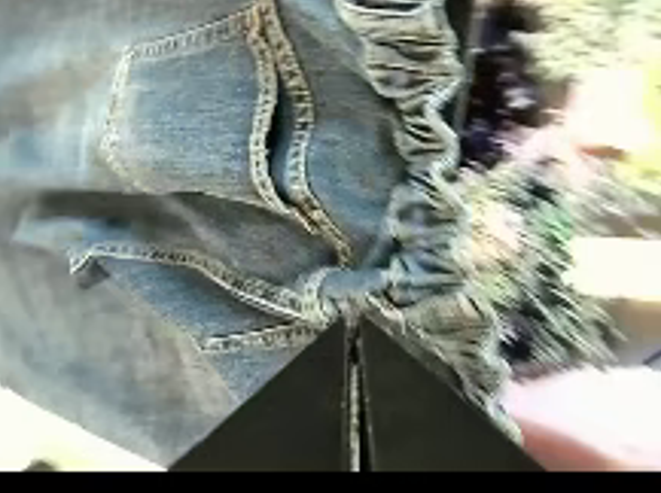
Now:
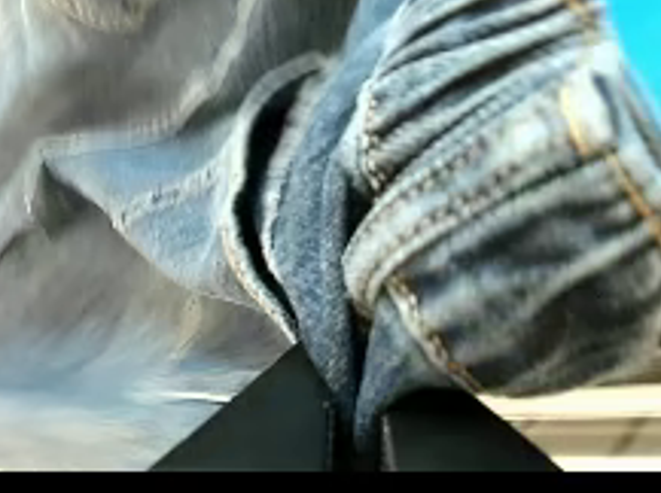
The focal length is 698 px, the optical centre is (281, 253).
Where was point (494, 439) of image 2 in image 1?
on the gripper
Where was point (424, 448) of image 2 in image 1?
on the gripper
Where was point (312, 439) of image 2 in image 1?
on the gripper
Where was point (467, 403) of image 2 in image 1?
on the gripper
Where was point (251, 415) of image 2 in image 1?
on the gripper
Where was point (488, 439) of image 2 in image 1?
on the gripper
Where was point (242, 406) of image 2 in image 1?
on the gripper
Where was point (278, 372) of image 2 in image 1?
on the gripper
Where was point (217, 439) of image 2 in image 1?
on the gripper
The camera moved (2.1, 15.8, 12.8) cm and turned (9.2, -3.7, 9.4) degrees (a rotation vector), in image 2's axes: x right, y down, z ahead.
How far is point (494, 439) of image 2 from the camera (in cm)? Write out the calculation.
Same point in image 1: it moves with the camera, so can't triangulate
Depth by eye ≈ 10.6 cm
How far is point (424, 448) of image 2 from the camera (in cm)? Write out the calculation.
Same point in image 1: it moves with the camera, so can't triangulate
Depth by eye ≈ 10.4 cm
